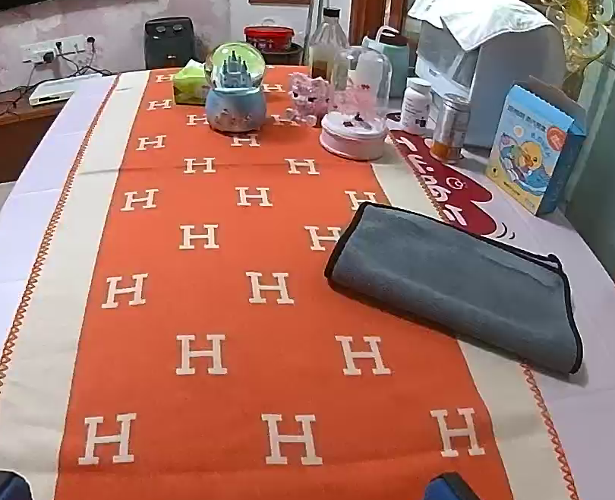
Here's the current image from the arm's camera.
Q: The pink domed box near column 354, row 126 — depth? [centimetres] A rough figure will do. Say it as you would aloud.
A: Seventy-three centimetres.
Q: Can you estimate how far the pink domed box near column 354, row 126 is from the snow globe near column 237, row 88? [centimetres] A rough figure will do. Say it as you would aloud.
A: Twenty centimetres.
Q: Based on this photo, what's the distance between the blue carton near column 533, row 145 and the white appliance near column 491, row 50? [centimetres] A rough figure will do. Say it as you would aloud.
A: Eighteen centimetres.
